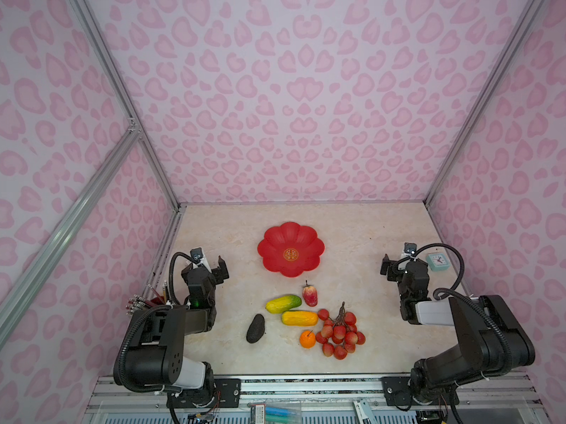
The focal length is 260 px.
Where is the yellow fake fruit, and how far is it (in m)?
(290, 318), 0.852 m
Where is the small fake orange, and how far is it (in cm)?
(307, 339), 81.0 cm
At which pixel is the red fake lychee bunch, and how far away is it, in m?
(339, 337), 0.797 m
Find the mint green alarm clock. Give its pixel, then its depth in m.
(437, 262), 1.001 m
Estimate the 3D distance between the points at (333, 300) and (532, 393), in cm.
60.1
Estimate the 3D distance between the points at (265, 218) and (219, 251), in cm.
24.8
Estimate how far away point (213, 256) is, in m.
1.056
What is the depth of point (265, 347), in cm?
83.6
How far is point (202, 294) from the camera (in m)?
0.706
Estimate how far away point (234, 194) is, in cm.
123.3
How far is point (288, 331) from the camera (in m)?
0.861
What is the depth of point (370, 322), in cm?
88.3
